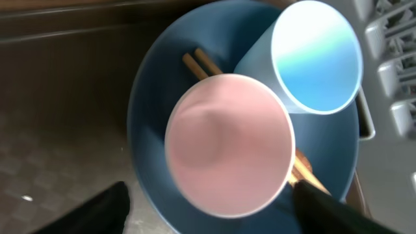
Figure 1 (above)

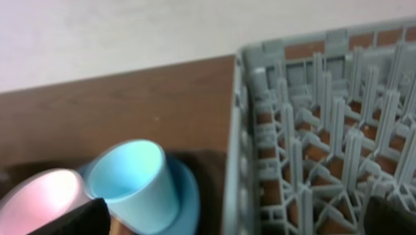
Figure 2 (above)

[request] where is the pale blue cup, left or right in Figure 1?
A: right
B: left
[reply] A
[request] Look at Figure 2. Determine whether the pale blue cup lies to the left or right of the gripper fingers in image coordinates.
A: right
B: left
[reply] B
